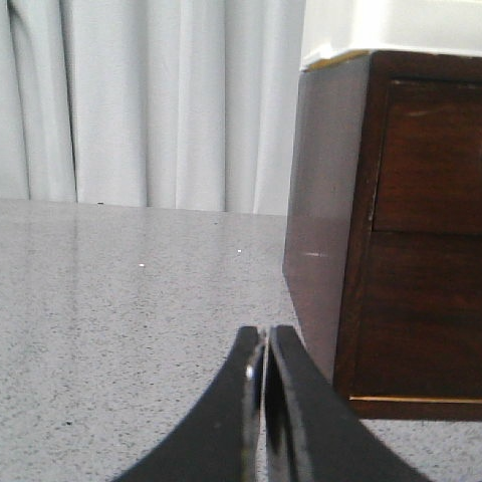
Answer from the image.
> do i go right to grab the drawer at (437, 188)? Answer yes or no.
Yes
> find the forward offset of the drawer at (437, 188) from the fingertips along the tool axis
Roughly 15.8 cm
